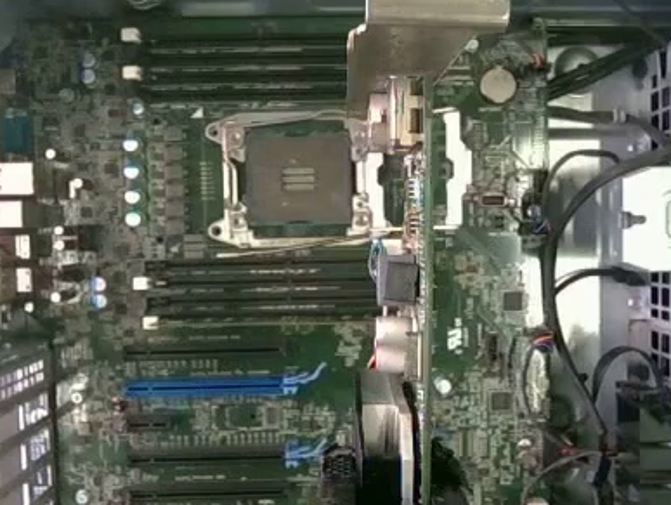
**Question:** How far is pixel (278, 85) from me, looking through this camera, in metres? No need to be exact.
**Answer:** 0.39 metres.

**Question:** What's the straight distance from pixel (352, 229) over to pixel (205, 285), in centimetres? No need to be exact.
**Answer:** 9 centimetres.

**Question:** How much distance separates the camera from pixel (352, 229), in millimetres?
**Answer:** 386 millimetres.

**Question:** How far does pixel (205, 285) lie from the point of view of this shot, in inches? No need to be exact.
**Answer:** 15 inches.

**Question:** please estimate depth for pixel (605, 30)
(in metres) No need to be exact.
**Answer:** 0.40 metres.

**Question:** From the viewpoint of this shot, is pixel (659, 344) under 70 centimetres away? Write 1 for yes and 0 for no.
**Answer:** 1

